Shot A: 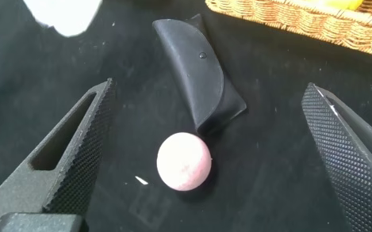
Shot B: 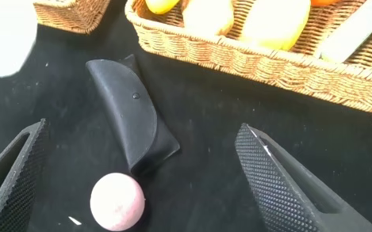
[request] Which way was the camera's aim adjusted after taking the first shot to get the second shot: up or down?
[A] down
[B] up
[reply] B
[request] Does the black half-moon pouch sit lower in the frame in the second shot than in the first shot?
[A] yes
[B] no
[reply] A
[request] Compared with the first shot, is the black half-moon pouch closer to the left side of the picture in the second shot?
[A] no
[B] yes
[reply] B
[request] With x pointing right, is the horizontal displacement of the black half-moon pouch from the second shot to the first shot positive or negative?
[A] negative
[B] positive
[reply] B
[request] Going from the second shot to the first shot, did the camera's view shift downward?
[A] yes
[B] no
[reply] A
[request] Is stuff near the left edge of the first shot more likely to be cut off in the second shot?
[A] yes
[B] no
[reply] A
